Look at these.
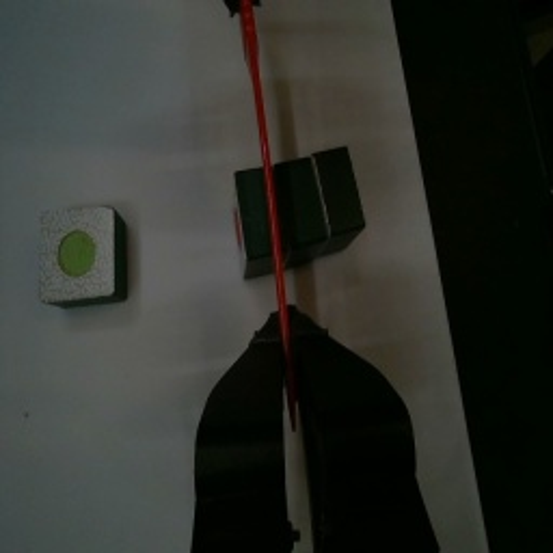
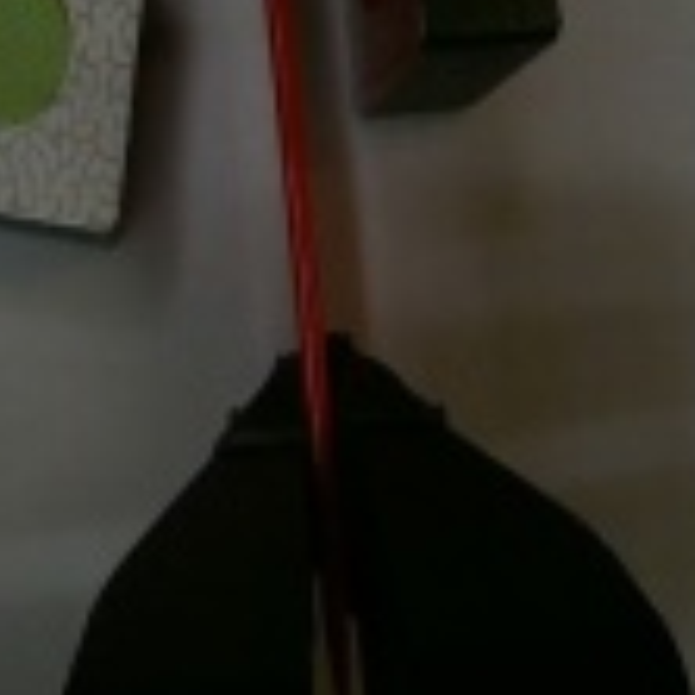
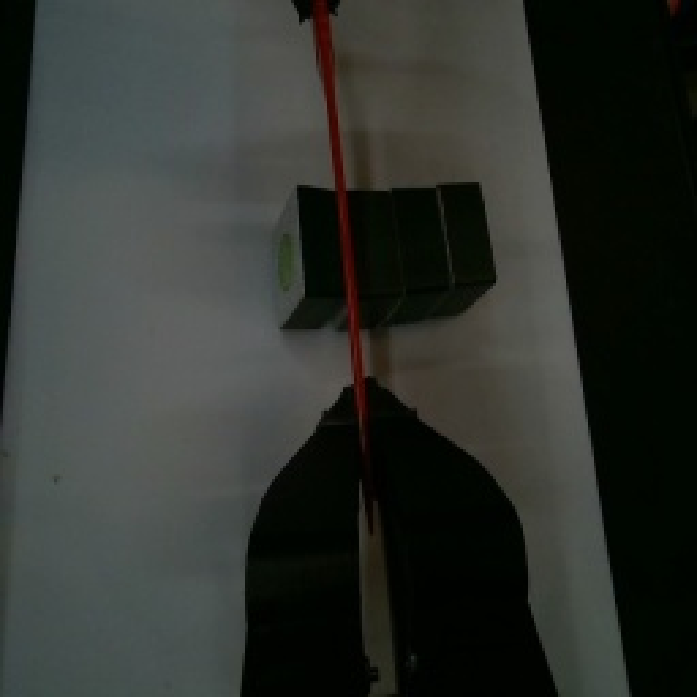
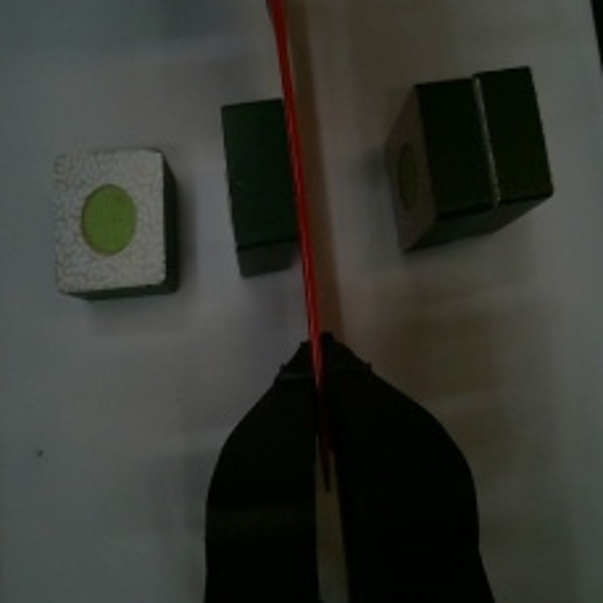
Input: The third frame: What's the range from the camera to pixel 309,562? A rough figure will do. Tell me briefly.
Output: 72 millimeters, roughly.
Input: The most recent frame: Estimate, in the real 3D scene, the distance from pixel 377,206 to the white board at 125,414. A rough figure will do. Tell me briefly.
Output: I get 112 millimeters.
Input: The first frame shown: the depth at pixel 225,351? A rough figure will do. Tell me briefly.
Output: About 188 millimeters.
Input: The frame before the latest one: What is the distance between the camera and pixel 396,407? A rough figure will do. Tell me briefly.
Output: Estimated at 119 millimeters.
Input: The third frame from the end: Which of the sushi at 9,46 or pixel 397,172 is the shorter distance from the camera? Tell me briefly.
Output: Closer: the sushi at 9,46
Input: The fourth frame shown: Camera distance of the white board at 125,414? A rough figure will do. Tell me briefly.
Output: About 147 millimeters.
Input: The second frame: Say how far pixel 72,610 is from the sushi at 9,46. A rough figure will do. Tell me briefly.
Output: Approximately 61 millimeters.
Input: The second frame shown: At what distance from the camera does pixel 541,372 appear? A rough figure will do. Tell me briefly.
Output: Maybe 154 millimeters.
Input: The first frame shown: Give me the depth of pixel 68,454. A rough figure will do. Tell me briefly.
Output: It's about 174 millimeters away.
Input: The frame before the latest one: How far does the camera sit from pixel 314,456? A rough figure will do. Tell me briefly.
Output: Around 98 millimeters.
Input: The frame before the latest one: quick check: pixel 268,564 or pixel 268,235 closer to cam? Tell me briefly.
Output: Pixel 268,564.
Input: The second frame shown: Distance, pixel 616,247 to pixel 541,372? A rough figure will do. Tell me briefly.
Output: My estimate is 19 millimeters.
